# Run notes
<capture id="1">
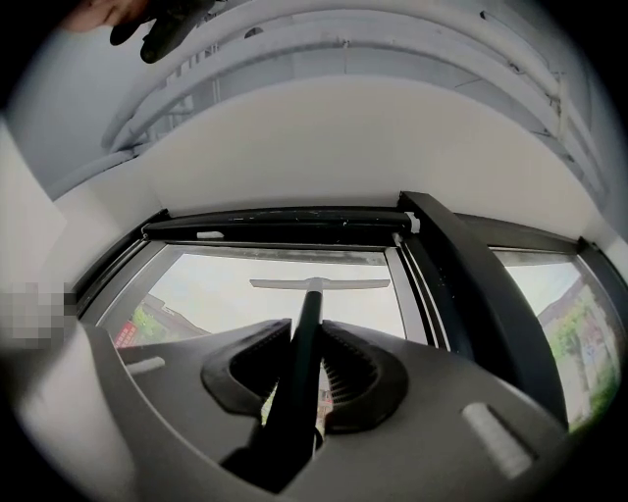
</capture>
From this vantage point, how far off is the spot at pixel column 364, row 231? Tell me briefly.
Roughly 246 mm from the viewpoint.
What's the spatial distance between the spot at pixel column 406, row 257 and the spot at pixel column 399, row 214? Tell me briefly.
Around 82 mm.
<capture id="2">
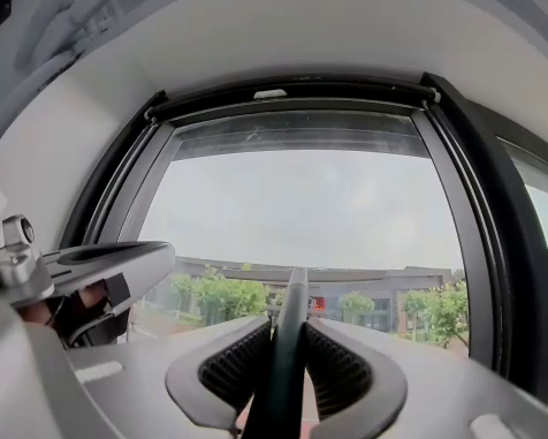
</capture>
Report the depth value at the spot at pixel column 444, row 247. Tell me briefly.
Its depth is about 244 mm.
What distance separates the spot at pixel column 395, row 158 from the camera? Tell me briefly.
Close to 347 mm.
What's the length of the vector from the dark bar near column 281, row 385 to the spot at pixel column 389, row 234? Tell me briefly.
Somewhere around 324 mm.
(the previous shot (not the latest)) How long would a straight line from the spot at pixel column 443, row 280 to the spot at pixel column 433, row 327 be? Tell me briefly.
It's about 63 mm.
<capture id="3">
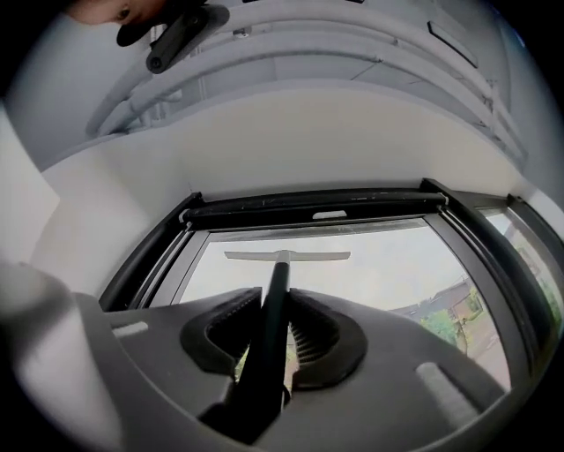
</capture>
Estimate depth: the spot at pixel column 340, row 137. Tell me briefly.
The spot at pixel column 340, row 137 sits about 311 mm away.
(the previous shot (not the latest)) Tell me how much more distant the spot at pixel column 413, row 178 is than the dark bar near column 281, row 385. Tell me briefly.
Close to 258 mm.
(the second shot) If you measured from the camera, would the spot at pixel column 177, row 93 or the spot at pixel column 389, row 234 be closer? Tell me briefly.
Going with the spot at pixel column 389, row 234.
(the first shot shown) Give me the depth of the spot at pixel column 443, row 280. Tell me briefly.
That's 149 mm.
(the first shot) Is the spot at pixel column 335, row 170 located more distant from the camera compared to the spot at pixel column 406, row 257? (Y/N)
Y.
